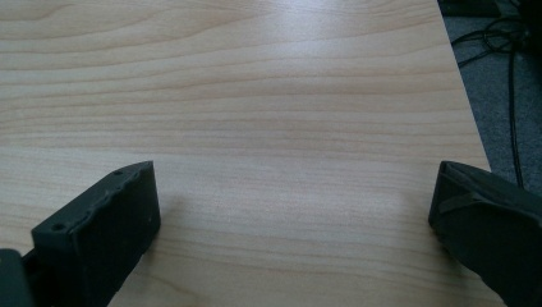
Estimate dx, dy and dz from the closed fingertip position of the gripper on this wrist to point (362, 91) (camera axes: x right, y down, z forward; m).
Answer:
(0.032, -0.034, 0.010)

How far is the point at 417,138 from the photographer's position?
111 millimetres

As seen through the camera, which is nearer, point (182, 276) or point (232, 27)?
point (182, 276)

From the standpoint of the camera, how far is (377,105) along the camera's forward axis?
0.119m

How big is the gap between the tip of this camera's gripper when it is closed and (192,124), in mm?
45

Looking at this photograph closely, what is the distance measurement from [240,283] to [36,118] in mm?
109

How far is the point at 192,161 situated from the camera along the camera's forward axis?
0.350 feet

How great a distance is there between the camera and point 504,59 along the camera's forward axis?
1071 mm

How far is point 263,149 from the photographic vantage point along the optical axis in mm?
109

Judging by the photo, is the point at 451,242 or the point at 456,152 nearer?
the point at 451,242

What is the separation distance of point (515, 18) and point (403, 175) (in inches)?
61.43

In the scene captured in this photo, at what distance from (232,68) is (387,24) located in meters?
0.083

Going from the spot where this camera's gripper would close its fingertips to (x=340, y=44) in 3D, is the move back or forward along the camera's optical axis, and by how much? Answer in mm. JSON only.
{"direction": "forward", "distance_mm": 23}

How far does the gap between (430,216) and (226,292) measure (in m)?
0.072

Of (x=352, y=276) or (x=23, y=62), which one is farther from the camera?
(x=23, y=62)

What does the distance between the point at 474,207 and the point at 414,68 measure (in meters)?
0.083

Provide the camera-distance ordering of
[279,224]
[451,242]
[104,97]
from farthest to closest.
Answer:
[104,97] > [279,224] > [451,242]

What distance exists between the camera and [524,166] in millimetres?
869

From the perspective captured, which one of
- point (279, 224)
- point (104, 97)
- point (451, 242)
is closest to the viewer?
point (451, 242)

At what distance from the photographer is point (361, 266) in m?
0.090

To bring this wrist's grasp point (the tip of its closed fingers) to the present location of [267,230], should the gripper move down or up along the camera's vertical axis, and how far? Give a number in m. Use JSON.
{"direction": "down", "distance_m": 0.020}

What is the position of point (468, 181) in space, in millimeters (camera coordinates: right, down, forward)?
(51, 7, 71)

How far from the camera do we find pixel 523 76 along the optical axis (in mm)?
1033

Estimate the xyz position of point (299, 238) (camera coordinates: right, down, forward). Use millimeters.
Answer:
(10, 29, 94)

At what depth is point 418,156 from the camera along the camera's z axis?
108 mm

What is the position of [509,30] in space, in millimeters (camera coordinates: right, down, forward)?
(986, -508, 1140)

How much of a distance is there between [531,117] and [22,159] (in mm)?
1314
